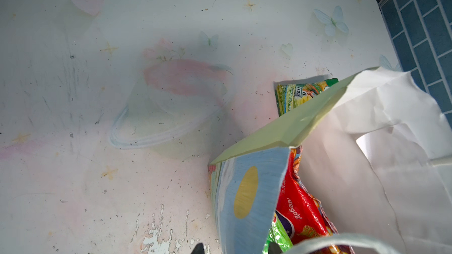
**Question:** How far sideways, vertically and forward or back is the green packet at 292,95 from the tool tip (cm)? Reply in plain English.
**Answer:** Relative to the gripper's fingertips, the green packet at 292,95 is positioned 12.5 cm right, 2.0 cm up and 31.7 cm forward.

